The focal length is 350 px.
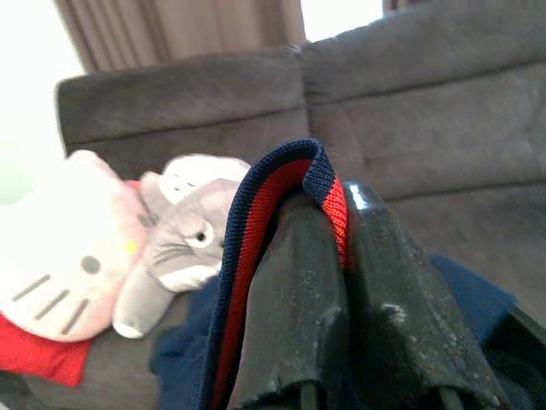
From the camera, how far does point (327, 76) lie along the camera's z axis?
0.995 metres

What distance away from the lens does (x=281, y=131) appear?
3.359ft

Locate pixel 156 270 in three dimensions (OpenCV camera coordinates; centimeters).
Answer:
(-25.3, 15.1, 75.0)

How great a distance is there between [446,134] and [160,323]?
33.11 inches

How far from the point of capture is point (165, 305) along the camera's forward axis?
760 millimetres

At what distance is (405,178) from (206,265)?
1.862 feet

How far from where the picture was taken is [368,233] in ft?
0.217

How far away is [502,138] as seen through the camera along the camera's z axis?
2.923ft

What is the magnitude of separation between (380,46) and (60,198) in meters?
0.893

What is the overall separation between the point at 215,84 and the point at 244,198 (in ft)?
3.413

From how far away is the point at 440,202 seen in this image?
2.946 feet

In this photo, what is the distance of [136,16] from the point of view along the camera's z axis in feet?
4.338

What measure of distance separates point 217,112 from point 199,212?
0.421 m

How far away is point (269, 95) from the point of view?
3.354ft

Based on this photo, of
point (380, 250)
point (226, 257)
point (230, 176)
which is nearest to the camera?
point (380, 250)

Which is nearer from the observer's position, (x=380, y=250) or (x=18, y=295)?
(x=380, y=250)

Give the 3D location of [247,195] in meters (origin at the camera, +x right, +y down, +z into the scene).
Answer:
(-0.006, -0.001, 0.079)

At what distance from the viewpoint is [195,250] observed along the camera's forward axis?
74.0 centimetres

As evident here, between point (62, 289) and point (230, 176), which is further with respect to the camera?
point (230, 176)

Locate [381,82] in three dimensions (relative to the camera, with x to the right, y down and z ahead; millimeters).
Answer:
(298, -325, 955)

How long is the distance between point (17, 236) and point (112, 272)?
0.191m

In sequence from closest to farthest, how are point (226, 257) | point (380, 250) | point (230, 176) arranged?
point (380, 250) < point (226, 257) < point (230, 176)

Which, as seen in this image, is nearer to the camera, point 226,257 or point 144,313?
point 226,257
